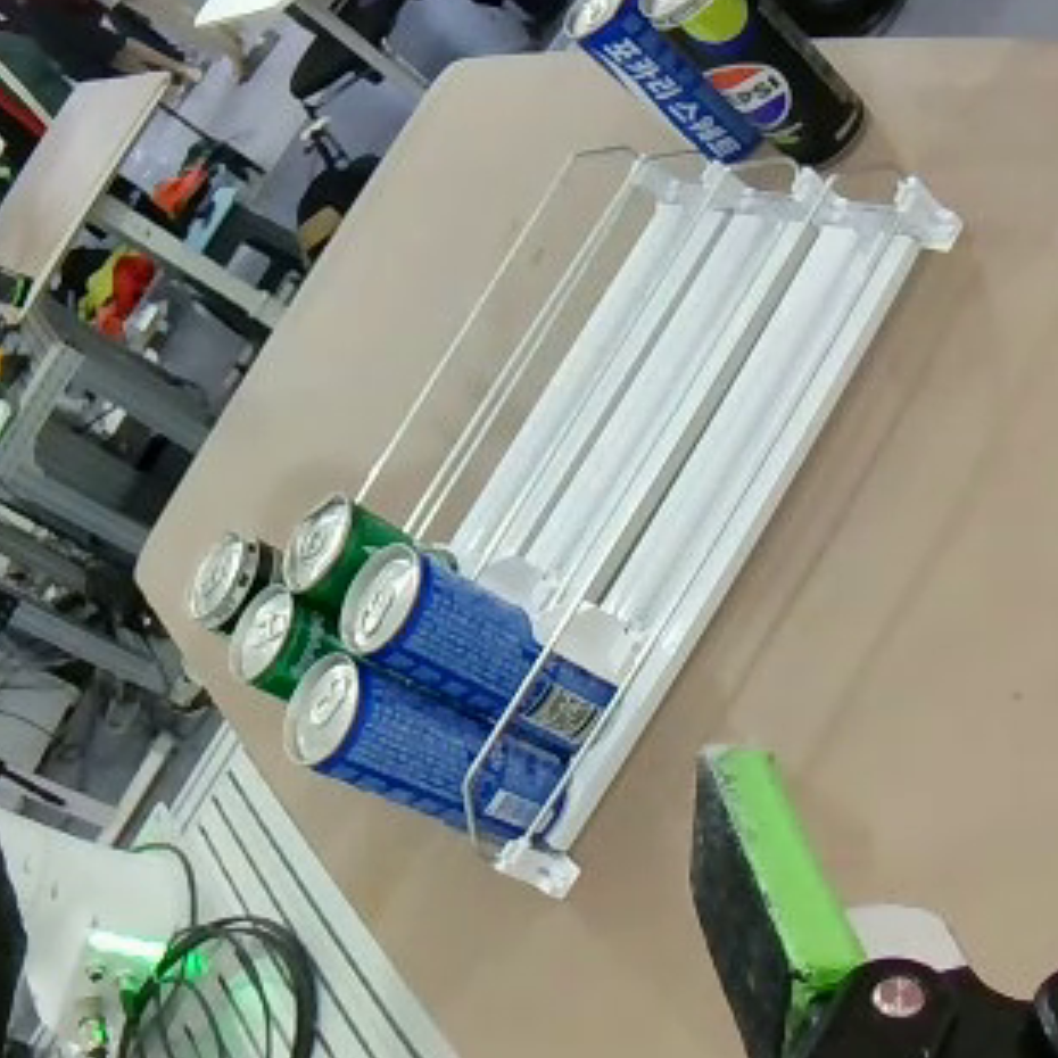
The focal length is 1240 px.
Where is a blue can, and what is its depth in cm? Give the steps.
Location: (421, 622)
Edges: (447, 702), (505, 602)
Size in pixels = √((505 - 447)² + (702 - 602)²) = 116 px
True size ≈ 5.1 cm
Depth = focal length × true size / size in pixels = 1240 × 5.1 / 116 = 54.5 cm
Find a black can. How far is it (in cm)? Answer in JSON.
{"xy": [749, 49], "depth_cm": 61.4}
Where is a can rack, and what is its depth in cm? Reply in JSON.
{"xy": [619, 469], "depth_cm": 67.0}
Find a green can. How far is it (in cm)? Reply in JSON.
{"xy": [284, 639], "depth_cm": 58.1}
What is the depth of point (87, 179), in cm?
261.5
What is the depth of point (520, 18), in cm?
336.4
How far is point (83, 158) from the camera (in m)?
2.73
